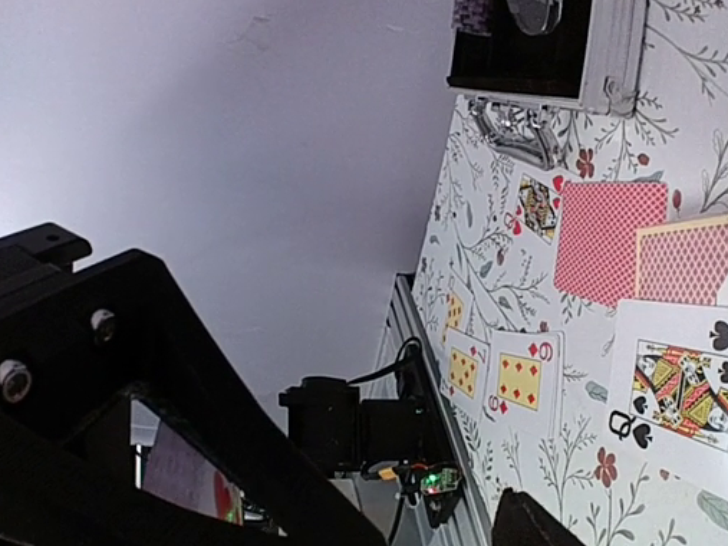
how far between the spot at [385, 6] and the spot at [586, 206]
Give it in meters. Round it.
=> 0.33 m.
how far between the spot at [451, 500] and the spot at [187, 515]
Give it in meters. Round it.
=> 0.38 m.
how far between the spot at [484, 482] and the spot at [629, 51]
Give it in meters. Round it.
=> 0.31 m.
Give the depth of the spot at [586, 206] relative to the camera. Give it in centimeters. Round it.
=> 25 cm.
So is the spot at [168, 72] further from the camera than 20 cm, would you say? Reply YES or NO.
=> YES.
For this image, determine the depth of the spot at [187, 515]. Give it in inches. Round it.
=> 2 in.
